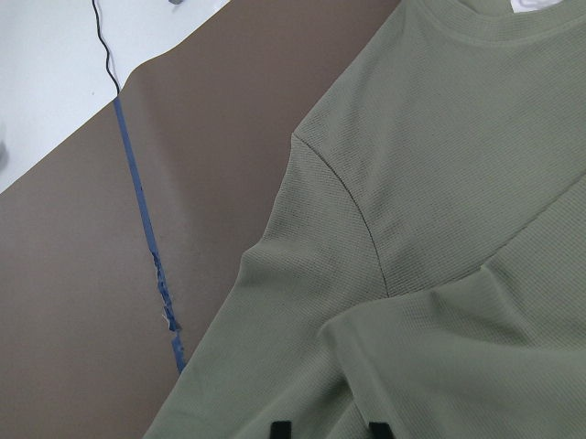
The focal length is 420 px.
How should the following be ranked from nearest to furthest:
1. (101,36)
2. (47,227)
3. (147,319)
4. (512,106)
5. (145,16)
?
(512,106) < (147,319) < (47,227) < (145,16) < (101,36)

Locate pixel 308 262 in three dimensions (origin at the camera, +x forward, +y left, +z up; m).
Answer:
(0.333, -0.011, -0.035)

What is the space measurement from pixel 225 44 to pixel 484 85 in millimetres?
252

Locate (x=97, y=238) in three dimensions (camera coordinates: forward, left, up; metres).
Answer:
(0.455, 0.211, -0.022)

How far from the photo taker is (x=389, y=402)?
28.3 centimetres

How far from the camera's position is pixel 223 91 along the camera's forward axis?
41.1cm

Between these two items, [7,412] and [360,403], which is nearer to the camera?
[360,403]

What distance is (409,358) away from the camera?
0.283 metres

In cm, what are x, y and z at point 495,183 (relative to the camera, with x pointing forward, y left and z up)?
(27.9, -13.3, 2.3)

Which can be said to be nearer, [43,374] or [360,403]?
[360,403]

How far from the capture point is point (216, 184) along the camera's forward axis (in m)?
0.392

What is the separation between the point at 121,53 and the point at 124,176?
0.330 metres

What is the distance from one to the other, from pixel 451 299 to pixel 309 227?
0.119m

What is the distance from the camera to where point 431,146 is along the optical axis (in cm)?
30.4

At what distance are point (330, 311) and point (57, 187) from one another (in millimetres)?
381

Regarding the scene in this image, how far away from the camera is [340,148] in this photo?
0.339 meters

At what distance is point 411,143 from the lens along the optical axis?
1.023ft

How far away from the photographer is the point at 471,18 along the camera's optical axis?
1.016 feet

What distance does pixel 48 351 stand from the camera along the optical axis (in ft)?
1.497

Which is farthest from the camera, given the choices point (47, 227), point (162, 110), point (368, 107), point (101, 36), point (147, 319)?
point (101, 36)

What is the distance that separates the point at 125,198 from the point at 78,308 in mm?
127

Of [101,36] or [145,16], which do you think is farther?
[101,36]

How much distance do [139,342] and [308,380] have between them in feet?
0.580
